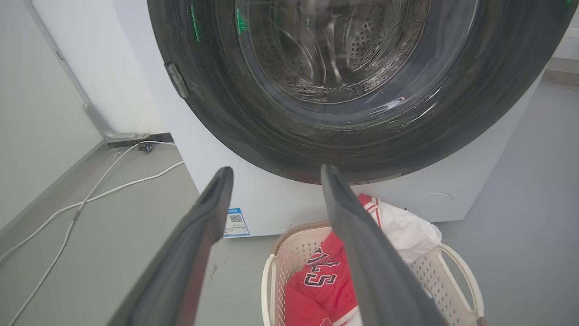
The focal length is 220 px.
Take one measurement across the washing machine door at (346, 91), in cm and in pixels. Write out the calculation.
True size ≈ 47.0 cm
Edge pixels: (177, 91), (525, 91)
Size in pixels = 525 − 177 = 348 px
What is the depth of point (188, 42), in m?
0.270
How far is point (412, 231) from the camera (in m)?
0.402
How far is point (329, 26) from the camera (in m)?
0.333
